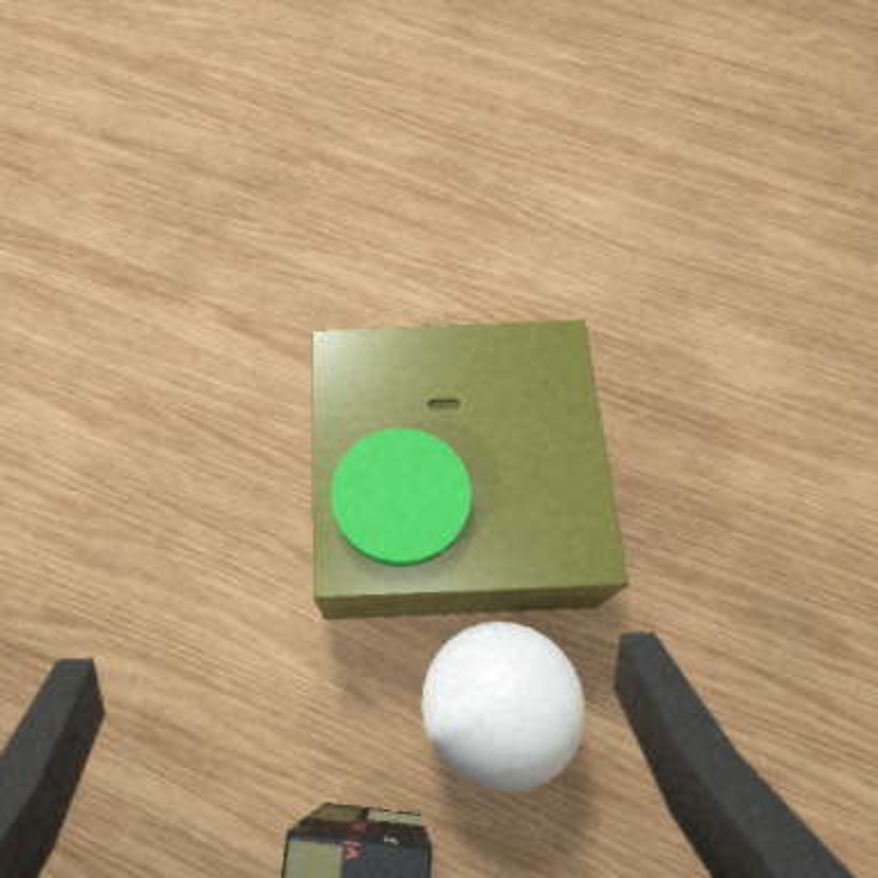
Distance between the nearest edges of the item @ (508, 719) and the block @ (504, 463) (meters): 0.009 m
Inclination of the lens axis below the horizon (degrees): 67°
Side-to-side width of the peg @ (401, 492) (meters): 0.050 m
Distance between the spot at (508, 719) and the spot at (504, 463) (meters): 0.091 m
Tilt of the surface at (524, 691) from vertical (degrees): 80°
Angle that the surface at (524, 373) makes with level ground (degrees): 0°
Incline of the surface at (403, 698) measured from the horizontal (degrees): 0°
